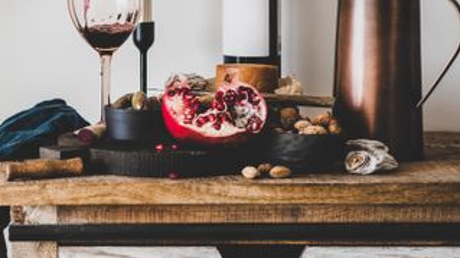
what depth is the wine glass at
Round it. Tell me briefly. About 1.6 metres from the camera.
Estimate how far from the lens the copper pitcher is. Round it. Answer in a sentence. The copper pitcher sits about 1.6 metres away.
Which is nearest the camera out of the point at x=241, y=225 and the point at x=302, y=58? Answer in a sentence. The nearer one is the point at x=241, y=225.
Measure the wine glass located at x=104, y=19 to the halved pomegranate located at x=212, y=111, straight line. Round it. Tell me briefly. Straight line: 0.2 metres.
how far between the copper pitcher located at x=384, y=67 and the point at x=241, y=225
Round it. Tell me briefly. About 0.3 metres, straight-line.
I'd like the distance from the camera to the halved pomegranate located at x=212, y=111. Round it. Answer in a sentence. It's roughly 1.5 metres from the lens.
